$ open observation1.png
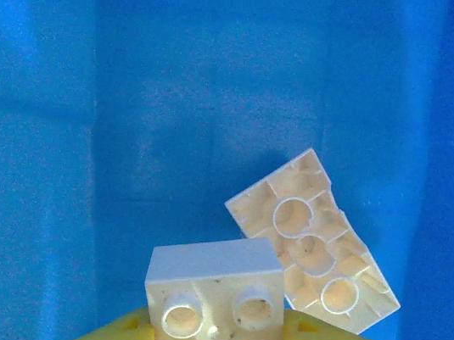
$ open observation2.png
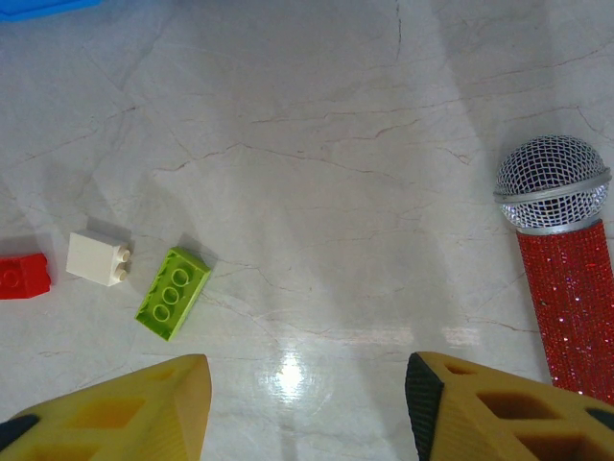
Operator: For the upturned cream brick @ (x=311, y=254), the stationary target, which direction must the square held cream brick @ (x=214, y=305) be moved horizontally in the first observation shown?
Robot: right
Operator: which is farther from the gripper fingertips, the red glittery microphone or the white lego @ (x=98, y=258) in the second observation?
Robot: white lego
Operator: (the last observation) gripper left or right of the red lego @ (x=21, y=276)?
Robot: right
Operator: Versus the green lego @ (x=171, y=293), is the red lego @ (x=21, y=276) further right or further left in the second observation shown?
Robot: left
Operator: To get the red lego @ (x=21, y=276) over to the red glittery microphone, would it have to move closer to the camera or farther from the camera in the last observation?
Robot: closer
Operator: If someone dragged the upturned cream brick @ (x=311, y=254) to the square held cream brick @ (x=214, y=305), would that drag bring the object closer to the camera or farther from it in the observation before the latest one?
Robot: closer
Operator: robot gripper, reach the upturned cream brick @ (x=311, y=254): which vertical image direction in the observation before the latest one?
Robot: up
